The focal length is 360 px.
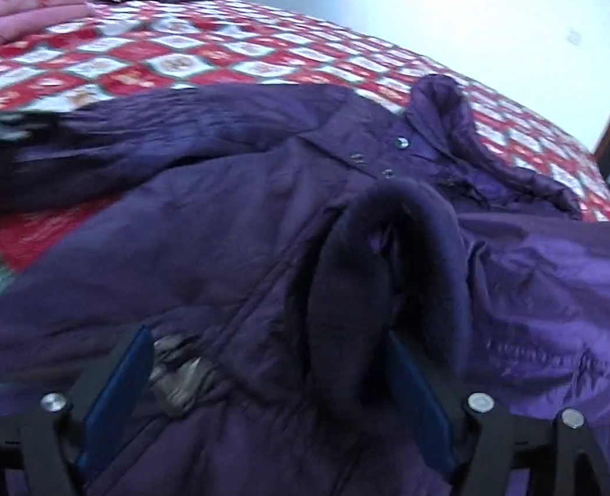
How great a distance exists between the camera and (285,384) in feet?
0.42

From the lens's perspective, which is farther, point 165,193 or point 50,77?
point 50,77

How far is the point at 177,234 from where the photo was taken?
165 mm

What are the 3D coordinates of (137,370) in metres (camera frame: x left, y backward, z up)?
(0.047, -0.089, -0.035)

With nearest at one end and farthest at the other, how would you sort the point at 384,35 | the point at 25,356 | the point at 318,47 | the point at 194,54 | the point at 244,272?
the point at 25,356 → the point at 244,272 → the point at 194,54 → the point at 318,47 → the point at 384,35

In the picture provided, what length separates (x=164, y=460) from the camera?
0.315 ft

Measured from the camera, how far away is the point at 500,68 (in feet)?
5.54

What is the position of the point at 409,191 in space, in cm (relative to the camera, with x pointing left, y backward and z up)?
(-3.2, -10.5, 1.7)

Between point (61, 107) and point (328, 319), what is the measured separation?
1.170 feet

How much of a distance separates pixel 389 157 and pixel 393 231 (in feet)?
0.66

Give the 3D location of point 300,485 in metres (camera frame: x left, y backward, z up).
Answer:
(-0.001, -0.103, -0.082)

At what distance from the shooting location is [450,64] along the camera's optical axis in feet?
5.94

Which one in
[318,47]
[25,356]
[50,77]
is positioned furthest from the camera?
[318,47]

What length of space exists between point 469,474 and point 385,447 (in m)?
0.07

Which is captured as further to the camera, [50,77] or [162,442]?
[50,77]

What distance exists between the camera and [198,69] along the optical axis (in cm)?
42.8

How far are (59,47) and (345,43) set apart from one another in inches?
26.02

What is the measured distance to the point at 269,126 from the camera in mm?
259

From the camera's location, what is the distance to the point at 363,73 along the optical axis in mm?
591

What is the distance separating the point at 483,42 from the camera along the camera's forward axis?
1645 millimetres

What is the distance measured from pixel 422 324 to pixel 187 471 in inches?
3.57

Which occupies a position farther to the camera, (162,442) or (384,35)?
(384,35)

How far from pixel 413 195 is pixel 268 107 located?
0.21 meters
